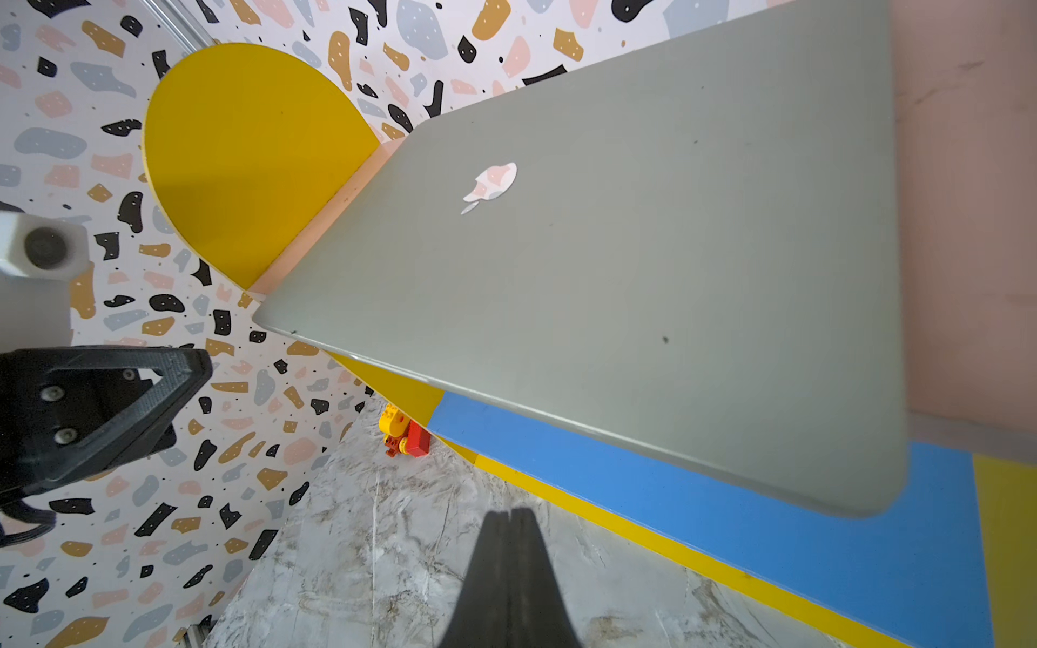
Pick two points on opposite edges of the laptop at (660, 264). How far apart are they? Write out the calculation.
Actual size ≈ 29.3 cm
Edge pixels: (284, 280), (897, 255)
Apparent size = sqrt((897 - 284)^2 + (280 - 255)^2) = 614 px
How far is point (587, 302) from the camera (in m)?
0.118
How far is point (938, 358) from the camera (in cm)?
8.4
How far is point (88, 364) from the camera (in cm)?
18.4
